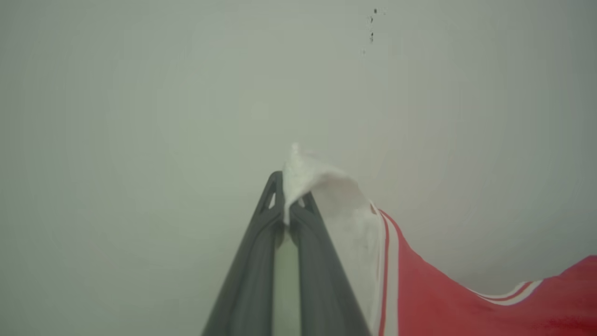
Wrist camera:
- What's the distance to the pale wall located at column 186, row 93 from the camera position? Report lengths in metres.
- 0.308m
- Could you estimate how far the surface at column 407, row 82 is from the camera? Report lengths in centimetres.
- 34.1cm
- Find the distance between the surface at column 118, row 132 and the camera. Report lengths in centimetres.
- 29.9cm
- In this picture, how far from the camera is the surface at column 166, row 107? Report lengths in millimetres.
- 307mm
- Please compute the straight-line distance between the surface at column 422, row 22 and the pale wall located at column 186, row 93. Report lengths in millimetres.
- 363mm
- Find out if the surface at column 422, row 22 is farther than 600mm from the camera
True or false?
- false
